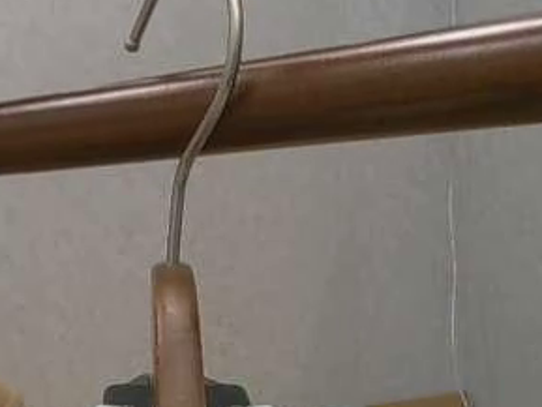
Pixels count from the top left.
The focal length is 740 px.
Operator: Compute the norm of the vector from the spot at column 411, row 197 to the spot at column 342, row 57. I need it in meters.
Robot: around 1.85 m
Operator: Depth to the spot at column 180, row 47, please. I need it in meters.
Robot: around 1.77 m
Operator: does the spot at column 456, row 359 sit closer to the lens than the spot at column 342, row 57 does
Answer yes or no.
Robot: no
